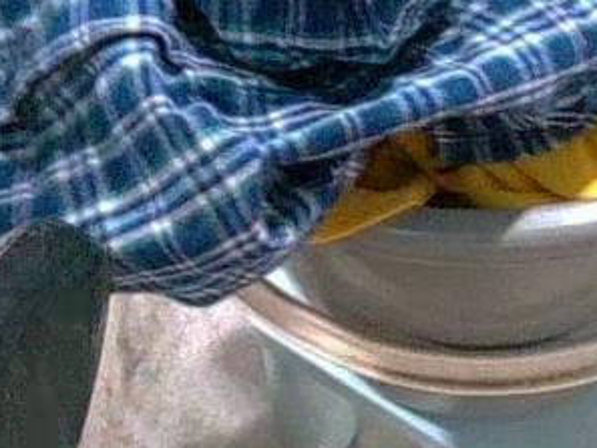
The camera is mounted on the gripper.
- Can you tell if the spot at (37, 75) is closer to the camera than the spot at (523, 350)?
- Yes
- Camera distance of the spot at (161, 211)? A rough figure will do.
- 0.21 metres
- Let me know the depth of the spot at (69, 264). A rough figure will do.
- 0.09 metres
